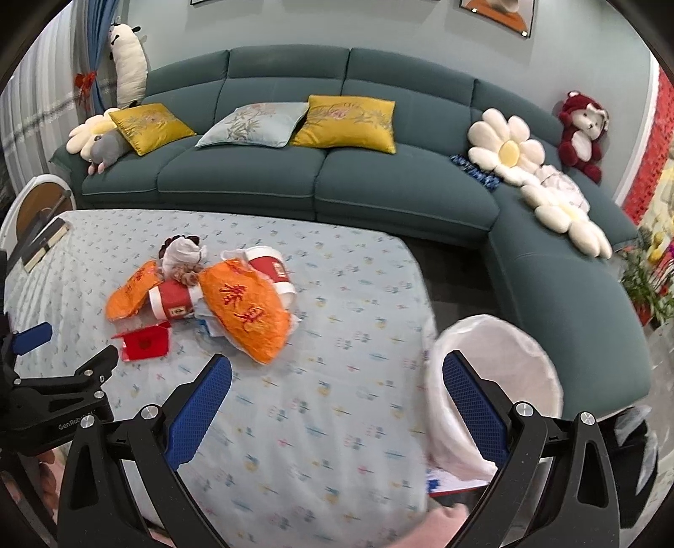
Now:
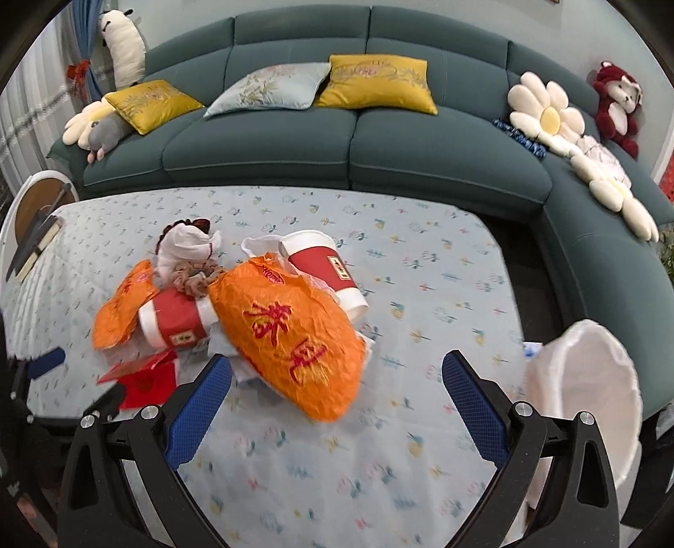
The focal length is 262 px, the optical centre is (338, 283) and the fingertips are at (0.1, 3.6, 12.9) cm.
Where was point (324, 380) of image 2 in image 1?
[261, 331]
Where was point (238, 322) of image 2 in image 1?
[215, 295]
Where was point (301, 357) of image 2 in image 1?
[248, 316]
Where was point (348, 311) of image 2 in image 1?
[281, 294]
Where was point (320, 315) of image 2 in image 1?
[262, 292]
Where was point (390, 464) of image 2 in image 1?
[305, 400]
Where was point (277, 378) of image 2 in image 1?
[234, 329]
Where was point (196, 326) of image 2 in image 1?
[187, 303]
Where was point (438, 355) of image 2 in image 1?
[346, 332]
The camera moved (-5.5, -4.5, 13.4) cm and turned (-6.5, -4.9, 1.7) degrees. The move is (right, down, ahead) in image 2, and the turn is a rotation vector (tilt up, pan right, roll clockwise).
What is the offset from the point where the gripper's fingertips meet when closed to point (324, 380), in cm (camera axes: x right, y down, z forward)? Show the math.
Same point in image 1: (261, 331)
Lens distortion: small
Without the rotation = (261, 331) rotated by (6.5, 4.9, -1.7) degrees = (287, 302)
Disparity in y = 302 - 380 = -78 px
Pixels from centre = 302 - 283 = 19 px
Depth = (focal length * move down - pixels from centre * move ahead) / disparity = (262 * (-4.5) - 19 * 13.4) / (-78) = (-1179 - 254.6) / (-78) = -1433.6 / (-78) = 18.4 cm
Right of the camera ≈ -1.1 cm
Down from the camera ≈ 7.2 cm
From the fingertips = (right, down, depth) - fingertips = (-1.1, 7.2, 18.4) - (0.1, 3.6, 12.9) = (-1.2, 3.6, 5.5) cm
Would the fingertips close on that exact spot? no
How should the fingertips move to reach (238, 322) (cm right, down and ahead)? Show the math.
Same point in image 1: (215, 295)
Lens distortion: small
Without the rotation = (215, 295) rotated by (6.5, 4.9, -1.7) degrees = (241, 269)
Disparity in y = 269 - 322 = -53 px
Pixels from centre = 269 - 283 = -14 px
Depth = (focal length * move down - pixels from centre * move ahead) / disparity = (262 * (-4.5) - (-14) * 13.4) / (-53) = (-1179 - (-187.6)) / (-53) = -991.4 / (-53) = 18.7 cm
Right of the camera ≈ -7.6 cm
Down from the camera ≈ 3.0 cm
From the fingertips = (right, down, depth) - fingertips = (-7.6, 3.0, 18.7) - (0.1, 3.6, 12.9) = (-7.7, -0.6, 5.8) cm
Would the fingertips close on that exact spot? no
